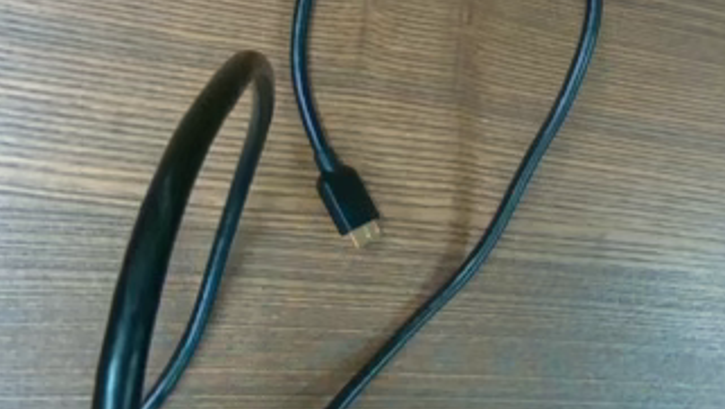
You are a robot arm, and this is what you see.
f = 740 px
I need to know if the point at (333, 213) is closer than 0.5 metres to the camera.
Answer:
yes
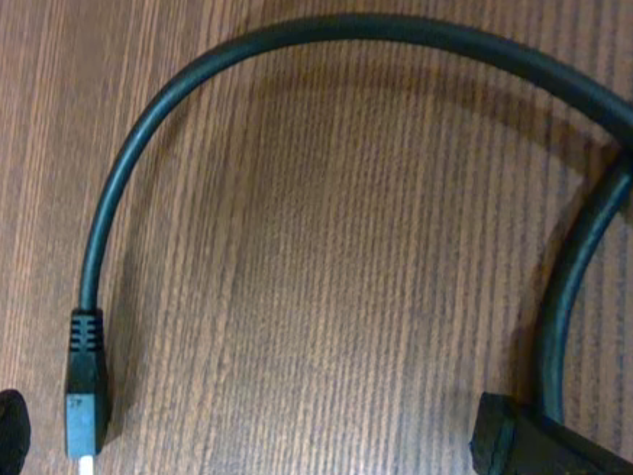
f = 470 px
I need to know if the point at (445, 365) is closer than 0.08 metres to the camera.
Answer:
no
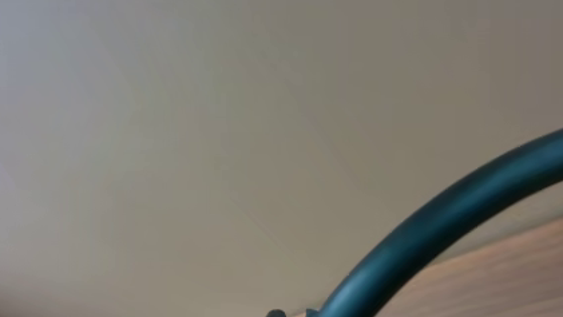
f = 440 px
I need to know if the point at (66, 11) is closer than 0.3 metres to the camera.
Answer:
no
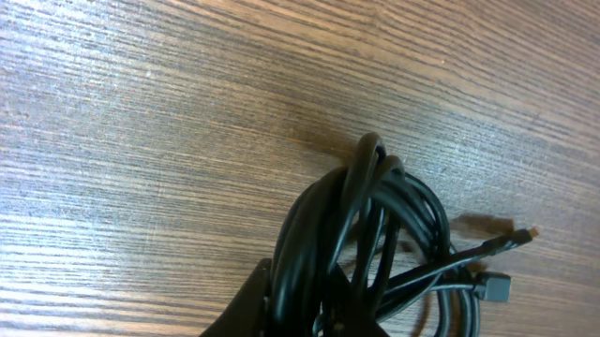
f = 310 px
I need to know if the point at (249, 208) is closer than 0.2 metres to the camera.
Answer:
yes
